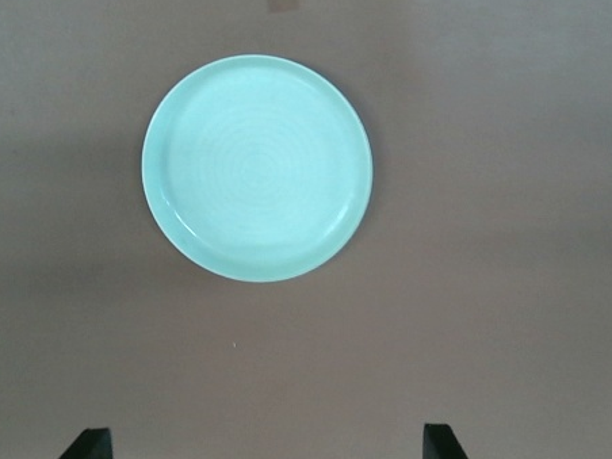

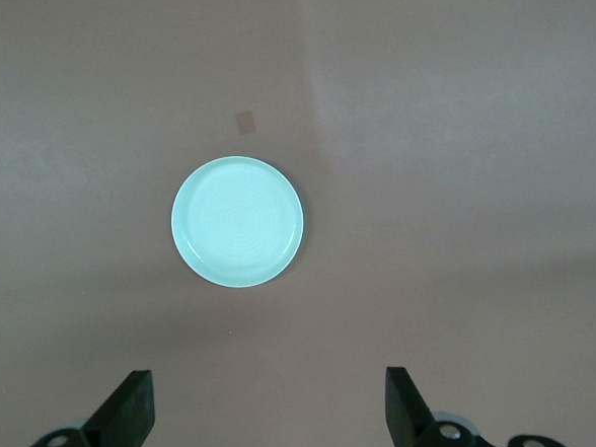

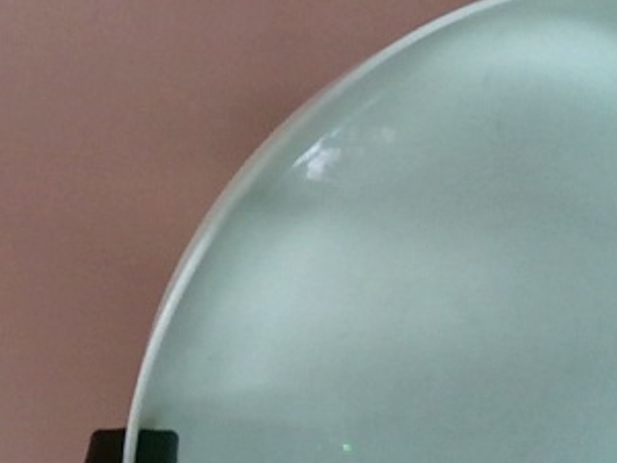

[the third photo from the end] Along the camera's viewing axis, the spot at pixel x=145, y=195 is 44 cm out.
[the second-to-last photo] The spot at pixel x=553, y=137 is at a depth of 56 cm.
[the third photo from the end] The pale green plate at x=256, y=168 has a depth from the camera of 44 cm.
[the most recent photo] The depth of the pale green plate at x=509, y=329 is 18 cm.
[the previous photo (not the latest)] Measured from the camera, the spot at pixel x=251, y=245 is 57 cm away.
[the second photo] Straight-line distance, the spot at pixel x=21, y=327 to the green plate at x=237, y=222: 36 cm.
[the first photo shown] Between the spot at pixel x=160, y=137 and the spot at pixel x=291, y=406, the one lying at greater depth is the spot at pixel x=291, y=406.
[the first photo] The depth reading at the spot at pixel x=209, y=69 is 41 cm.
